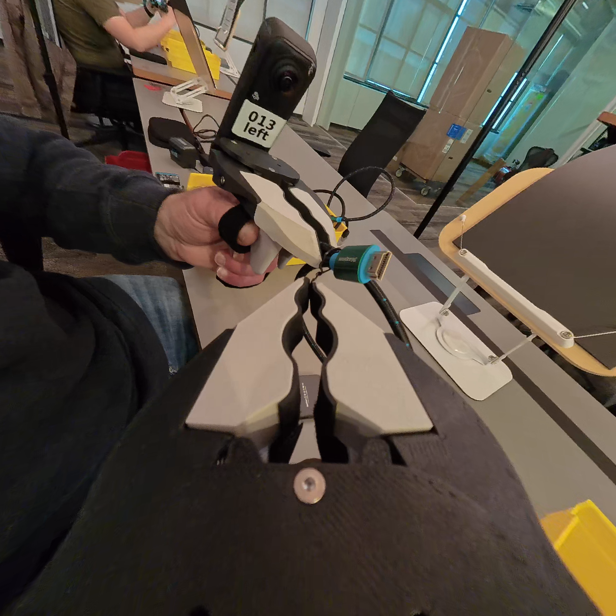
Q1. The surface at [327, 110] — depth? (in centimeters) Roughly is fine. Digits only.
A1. 468

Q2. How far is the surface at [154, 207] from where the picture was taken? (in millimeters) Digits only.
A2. 267

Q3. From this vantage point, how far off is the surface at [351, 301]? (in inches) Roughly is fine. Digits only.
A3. 22

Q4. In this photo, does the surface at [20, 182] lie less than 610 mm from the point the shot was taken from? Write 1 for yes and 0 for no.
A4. 1

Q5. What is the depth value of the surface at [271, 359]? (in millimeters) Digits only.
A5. 83

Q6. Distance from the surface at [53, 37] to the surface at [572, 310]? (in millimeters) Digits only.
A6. 2088

